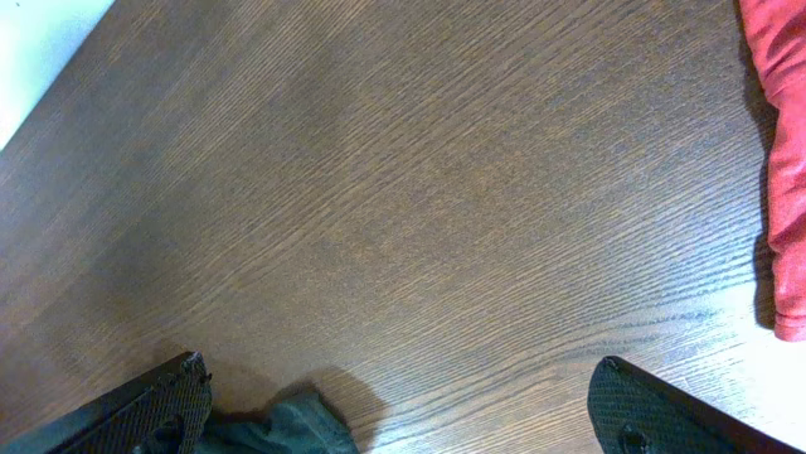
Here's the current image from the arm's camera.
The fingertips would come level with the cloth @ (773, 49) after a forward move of 5.8 in.
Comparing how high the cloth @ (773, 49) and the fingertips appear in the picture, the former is higher.
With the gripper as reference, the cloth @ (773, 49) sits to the right.
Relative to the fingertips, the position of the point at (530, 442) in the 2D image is lower.
